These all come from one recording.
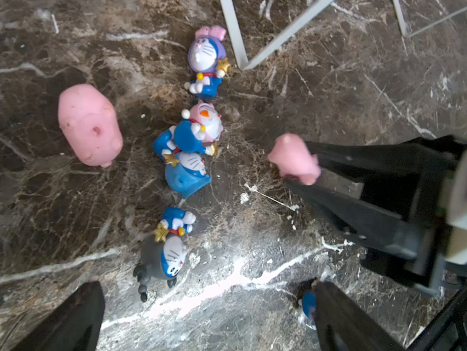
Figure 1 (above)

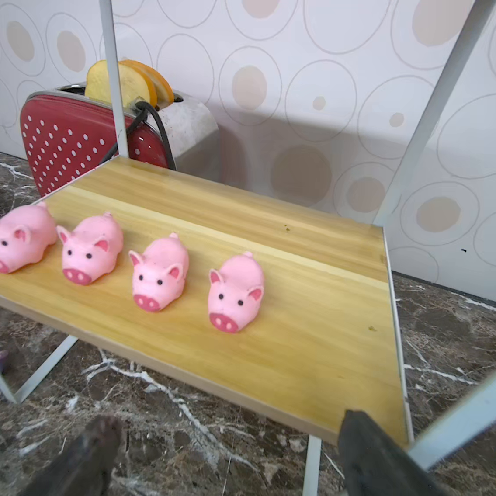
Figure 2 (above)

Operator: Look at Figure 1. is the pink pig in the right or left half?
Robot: left
